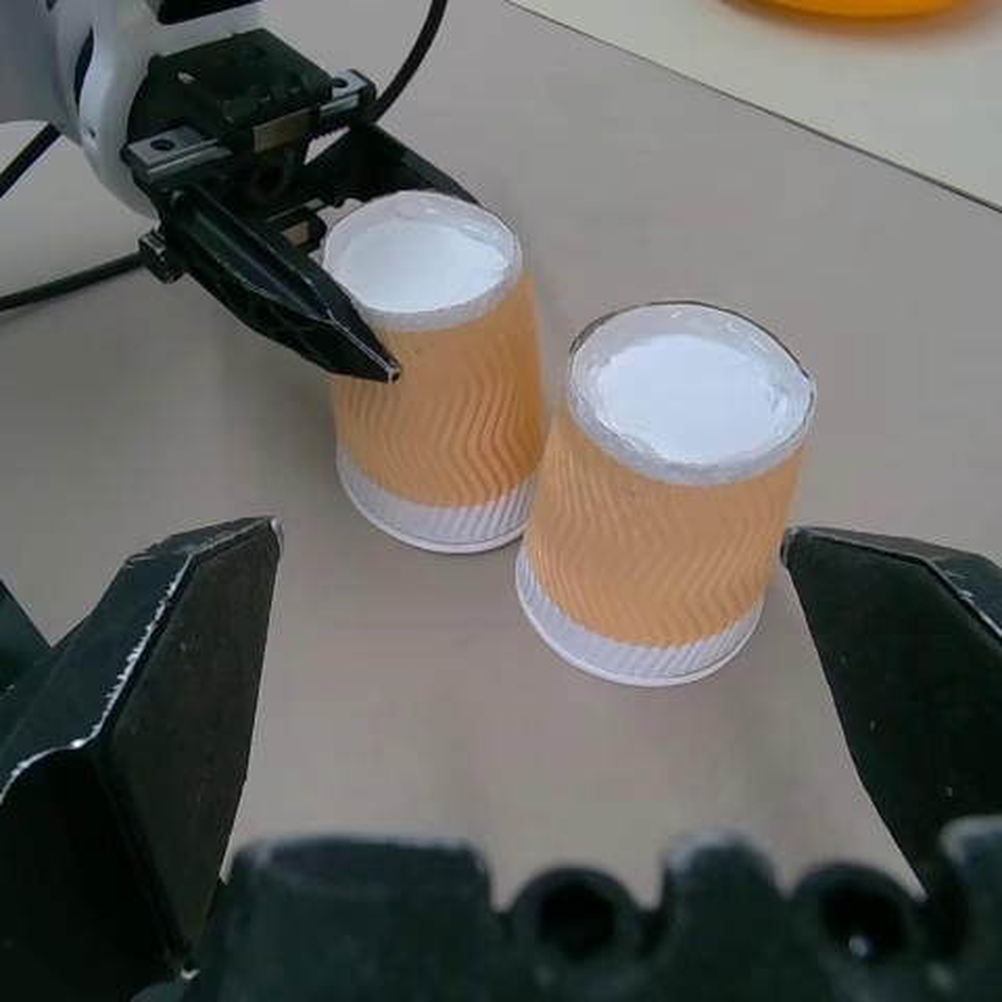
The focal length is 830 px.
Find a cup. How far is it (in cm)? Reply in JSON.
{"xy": [681, 422], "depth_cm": 17.9}
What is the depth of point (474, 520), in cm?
25.0
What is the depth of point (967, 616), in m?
0.069
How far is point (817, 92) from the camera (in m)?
0.420
